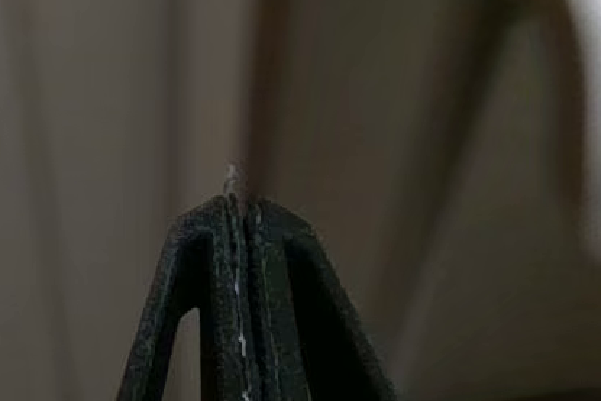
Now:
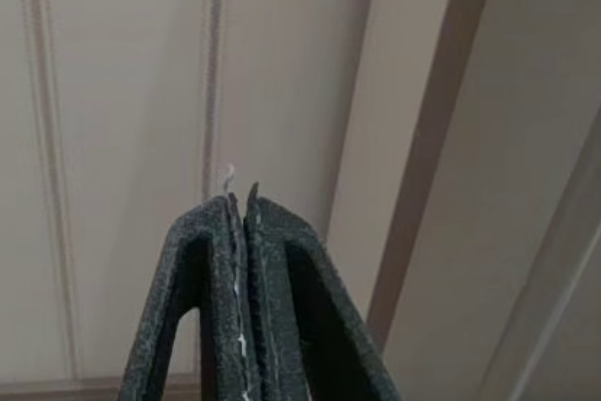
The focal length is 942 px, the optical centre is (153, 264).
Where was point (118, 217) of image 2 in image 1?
out of view
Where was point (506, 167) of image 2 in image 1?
[351, 188]
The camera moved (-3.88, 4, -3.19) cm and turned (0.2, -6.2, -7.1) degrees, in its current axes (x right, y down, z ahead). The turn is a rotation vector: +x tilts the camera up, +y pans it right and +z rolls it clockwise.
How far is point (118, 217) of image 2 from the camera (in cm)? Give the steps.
Match in image 1: out of view, so can't triangulate
Estimated depth ≈ 73.5 cm
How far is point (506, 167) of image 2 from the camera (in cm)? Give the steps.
Match in image 1: (351, 188)
Lens distortion: small
Corrected for the turn = (351, 188) rotated by (-0.2, 6.2, 7.1) degrees = (468, 221)
Disparity in y = 221 − 167 = 54 px
Pixels from centre = 221 − 264 = -43 px
Depth = (focal length × move down − pixels from centre × move ahead) ÷ disparity = (942 × 4 − (-43) × (-3.19)) ÷ 54 = (3768 − 137.17) ÷ 54 = 3630.83 ÷ 54 = 67.2 cm
